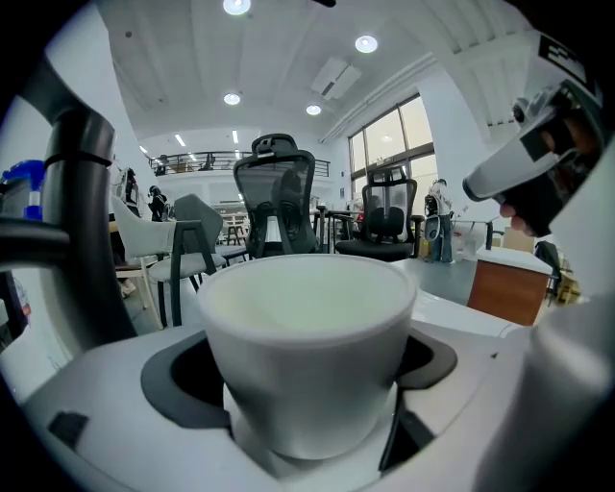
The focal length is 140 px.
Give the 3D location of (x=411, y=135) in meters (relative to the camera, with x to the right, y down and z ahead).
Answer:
(2.781, -3.052, 2.877)

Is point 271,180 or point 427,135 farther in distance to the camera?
point 427,135

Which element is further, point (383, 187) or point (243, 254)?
point (383, 187)

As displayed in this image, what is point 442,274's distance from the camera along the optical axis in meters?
1.541

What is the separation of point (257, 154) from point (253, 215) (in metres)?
0.379

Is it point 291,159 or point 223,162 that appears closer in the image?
point 291,159

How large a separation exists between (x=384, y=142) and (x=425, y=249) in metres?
3.614

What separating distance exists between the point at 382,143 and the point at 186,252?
18.026 feet

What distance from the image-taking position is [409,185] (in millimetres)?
1039

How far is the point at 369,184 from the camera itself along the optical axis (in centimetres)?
129.2

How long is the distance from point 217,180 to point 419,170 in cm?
638.6

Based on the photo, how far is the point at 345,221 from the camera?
1.210 metres

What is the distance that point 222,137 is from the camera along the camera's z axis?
4392mm

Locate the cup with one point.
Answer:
(306, 345)

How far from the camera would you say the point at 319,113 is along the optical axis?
4.512 metres

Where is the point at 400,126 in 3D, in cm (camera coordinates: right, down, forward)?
(265.1, -356.1, 309.0)

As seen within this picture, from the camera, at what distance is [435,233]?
6.531 feet

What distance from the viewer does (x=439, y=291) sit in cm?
111.1
